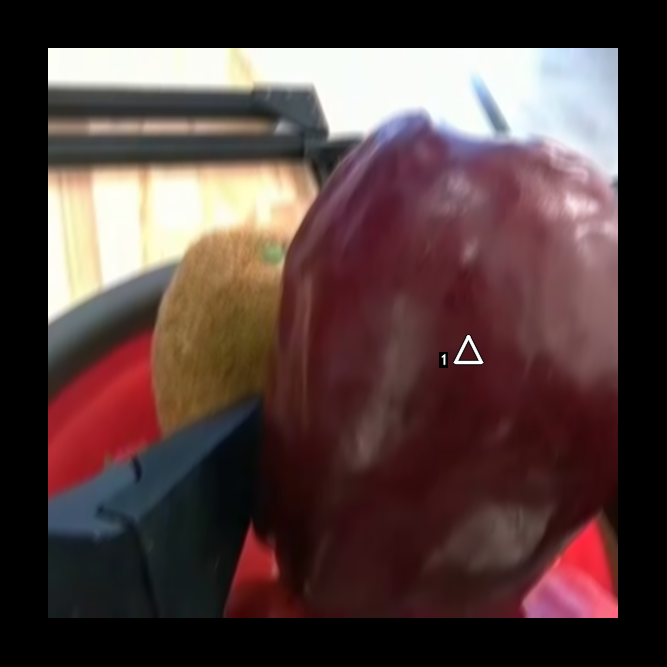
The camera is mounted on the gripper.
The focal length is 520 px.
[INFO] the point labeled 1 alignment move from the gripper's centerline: 0 mm to the right, 30 mm up
